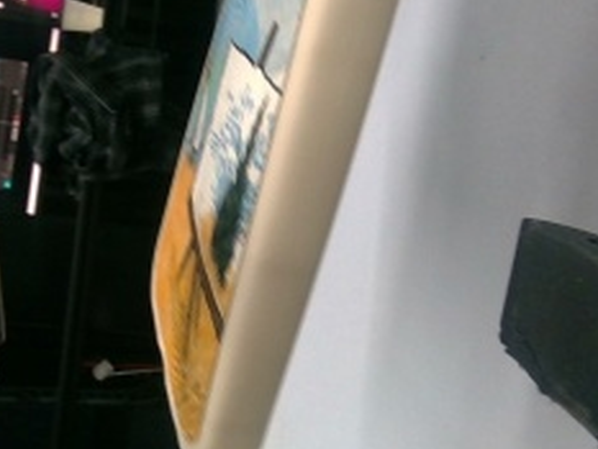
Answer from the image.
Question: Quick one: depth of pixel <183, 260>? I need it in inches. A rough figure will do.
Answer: Pixel <183, 260> appears at a camera distance of 5 in.

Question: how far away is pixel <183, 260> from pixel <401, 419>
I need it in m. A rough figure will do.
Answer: A straight line from pixel <401, 419> to pixel <183, 260> would be 0.14 m long.

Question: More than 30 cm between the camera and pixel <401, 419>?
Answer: no

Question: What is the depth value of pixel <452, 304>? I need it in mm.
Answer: The distance between the lens and pixel <452, 304> is 211 mm.

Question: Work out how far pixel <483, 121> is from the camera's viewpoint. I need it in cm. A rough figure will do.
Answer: The range from the camera to pixel <483, 121> is 21 cm.

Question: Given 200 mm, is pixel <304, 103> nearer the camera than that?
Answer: yes

